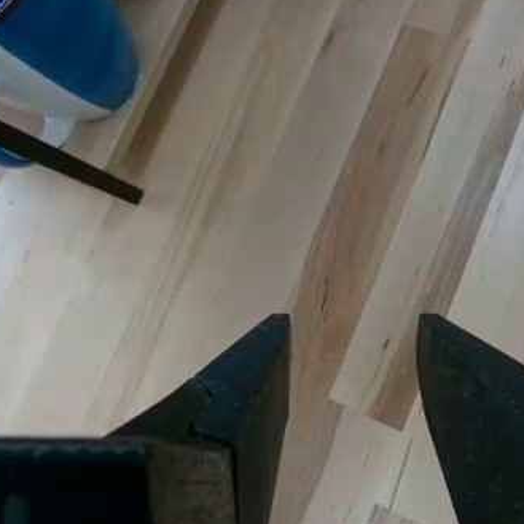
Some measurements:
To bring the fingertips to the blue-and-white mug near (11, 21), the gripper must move 13.0cm to the left, 7.1cm up and 12.2cm forward.
